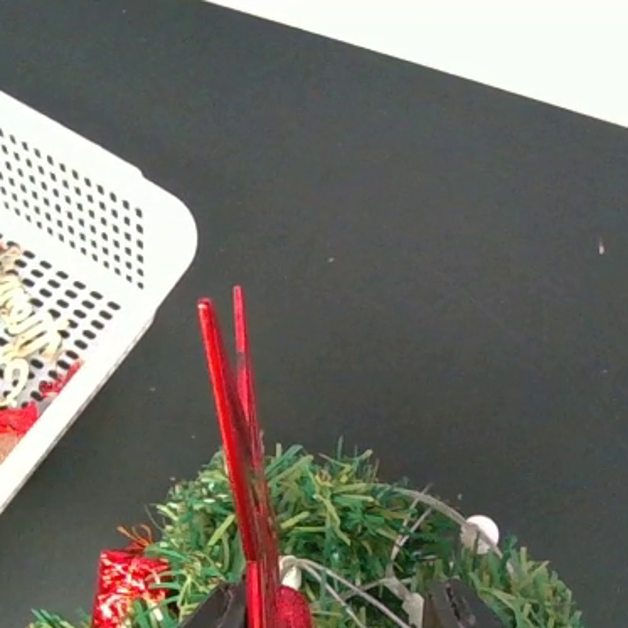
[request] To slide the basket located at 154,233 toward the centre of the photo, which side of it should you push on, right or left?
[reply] left
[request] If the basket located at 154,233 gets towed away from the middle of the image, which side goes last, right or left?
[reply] right
